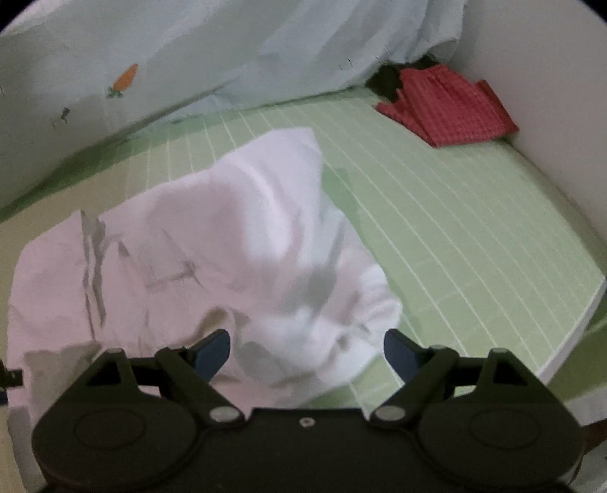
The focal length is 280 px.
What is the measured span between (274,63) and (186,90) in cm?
16.3

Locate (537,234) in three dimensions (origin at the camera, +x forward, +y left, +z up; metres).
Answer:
(0.328, -0.352, 0.043)

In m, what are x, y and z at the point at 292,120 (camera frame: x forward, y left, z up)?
(0.465, 0.031, 0.259)

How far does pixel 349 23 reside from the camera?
381 mm

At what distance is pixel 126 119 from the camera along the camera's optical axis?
36.2 centimetres

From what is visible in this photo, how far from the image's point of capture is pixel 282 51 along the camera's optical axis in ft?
1.30

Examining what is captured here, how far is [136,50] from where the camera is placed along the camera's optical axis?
261 millimetres

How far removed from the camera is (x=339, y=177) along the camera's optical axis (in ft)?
1.20

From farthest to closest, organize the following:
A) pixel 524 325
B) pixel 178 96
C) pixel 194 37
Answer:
pixel 178 96 → pixel 194 37 → pixel 524 325

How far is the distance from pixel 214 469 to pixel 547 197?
0.62 meters

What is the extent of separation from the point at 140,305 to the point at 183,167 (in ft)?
0.79

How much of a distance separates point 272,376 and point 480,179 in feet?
1.40

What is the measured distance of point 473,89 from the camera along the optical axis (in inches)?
17.57

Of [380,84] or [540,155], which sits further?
[380,84]

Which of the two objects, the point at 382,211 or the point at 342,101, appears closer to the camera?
the point at 382,211

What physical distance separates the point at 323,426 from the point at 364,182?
34.8 centimetres

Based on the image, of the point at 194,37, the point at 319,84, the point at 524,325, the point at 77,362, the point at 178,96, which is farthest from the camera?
the point at 319,84

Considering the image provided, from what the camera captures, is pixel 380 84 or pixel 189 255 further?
pixel 380 84

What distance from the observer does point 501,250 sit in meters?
0.30

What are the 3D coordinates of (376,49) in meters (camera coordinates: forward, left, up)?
(0.451, -0.140, 0.444)

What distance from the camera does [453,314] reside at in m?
0.25

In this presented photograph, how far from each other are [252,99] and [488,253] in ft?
1.57

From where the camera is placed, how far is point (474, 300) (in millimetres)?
258
